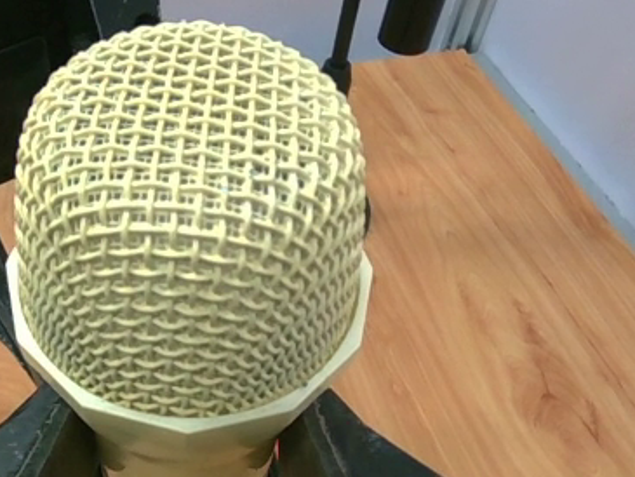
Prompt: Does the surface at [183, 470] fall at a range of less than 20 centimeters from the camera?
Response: yes

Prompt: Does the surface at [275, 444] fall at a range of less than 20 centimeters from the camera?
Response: yes

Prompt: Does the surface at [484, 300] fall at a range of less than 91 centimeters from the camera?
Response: yes

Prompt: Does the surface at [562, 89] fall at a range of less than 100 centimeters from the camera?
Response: yes

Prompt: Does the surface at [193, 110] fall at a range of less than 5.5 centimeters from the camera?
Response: no

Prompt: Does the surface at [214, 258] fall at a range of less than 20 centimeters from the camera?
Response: yes

